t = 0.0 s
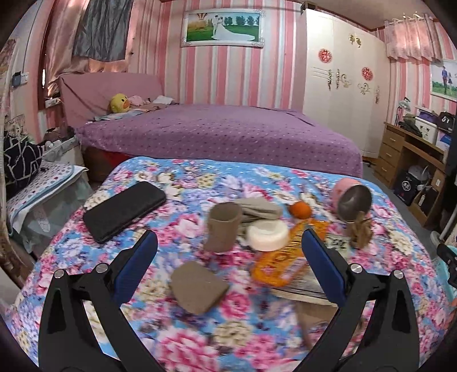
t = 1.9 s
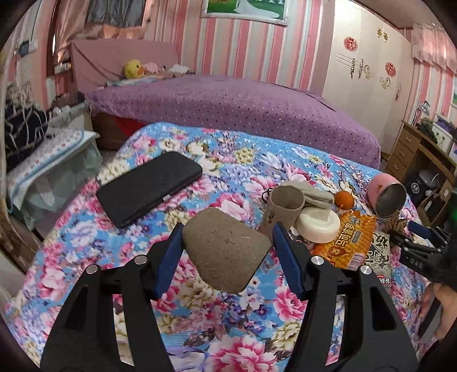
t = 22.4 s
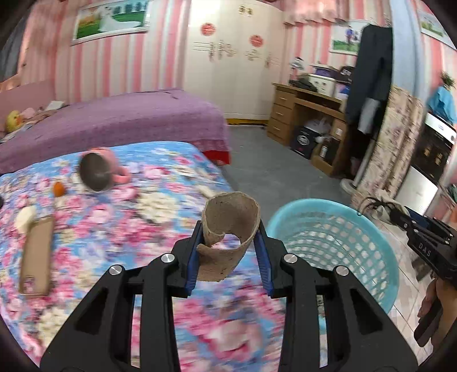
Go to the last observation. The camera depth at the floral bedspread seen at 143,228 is 213 millimeters.
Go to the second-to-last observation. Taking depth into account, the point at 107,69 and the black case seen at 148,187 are 1668 millimeters apart.
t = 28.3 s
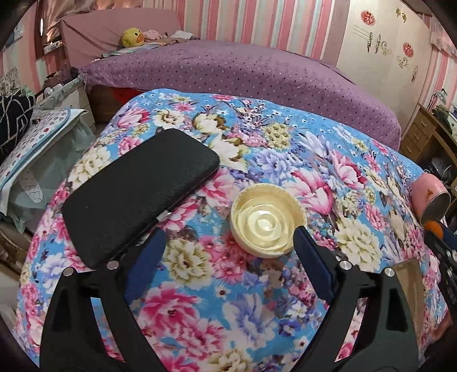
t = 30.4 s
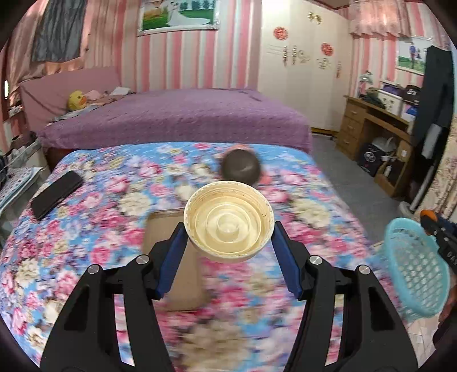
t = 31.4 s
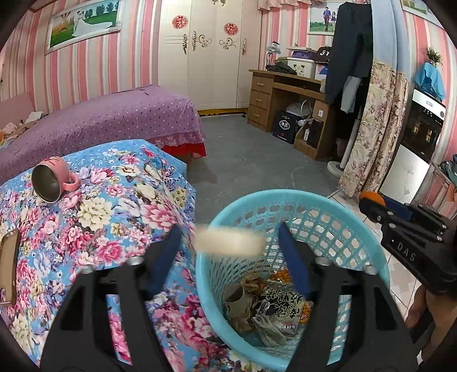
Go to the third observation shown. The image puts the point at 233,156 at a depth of 1637 millimeters.
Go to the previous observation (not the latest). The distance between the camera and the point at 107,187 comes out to 292 millimeters.
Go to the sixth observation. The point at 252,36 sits 2041 millimeters from the camera.
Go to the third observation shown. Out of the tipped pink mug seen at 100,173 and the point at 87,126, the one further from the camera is the point at 87,126.
